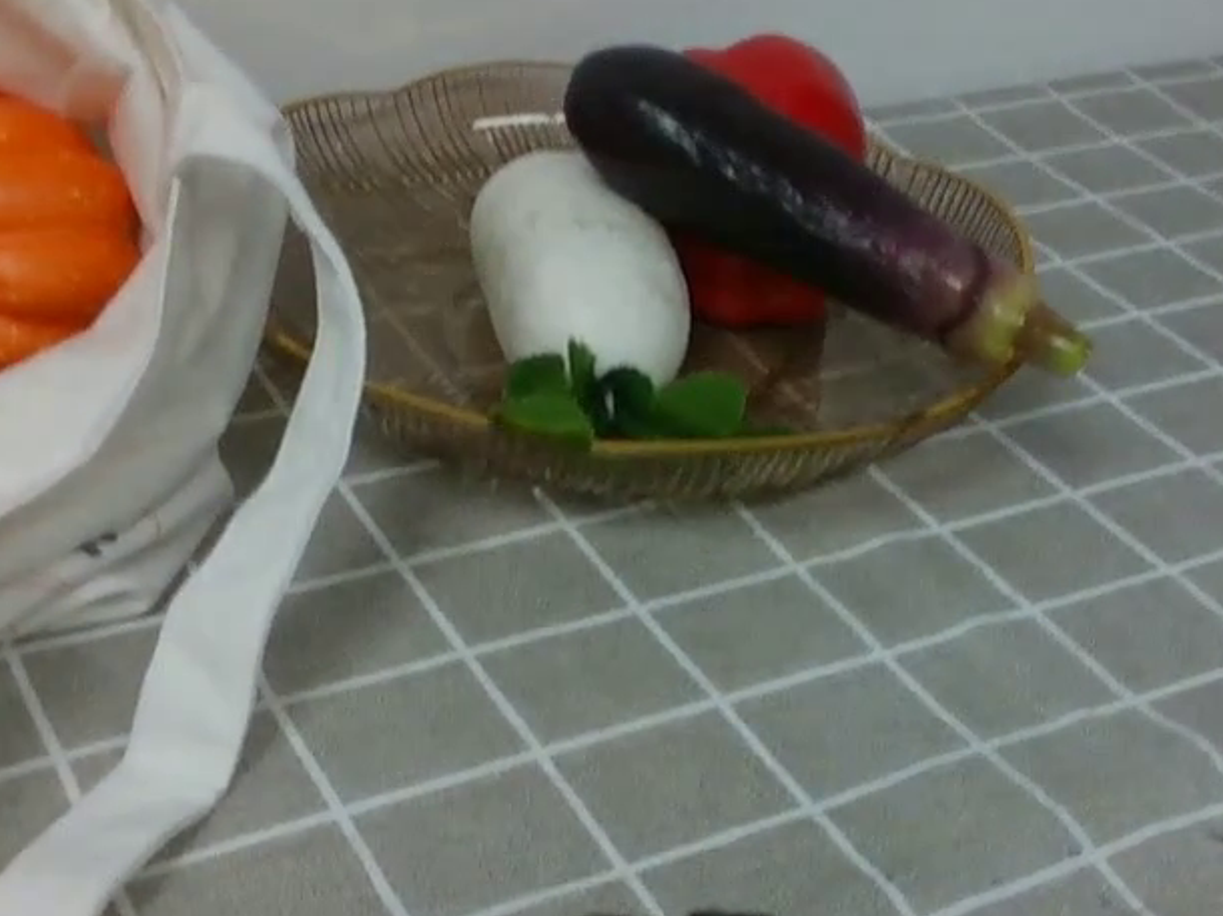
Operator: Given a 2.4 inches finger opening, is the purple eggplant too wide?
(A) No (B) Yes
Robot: A
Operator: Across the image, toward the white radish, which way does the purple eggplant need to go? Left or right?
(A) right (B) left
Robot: B
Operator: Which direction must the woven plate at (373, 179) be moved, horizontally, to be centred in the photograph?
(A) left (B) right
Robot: B
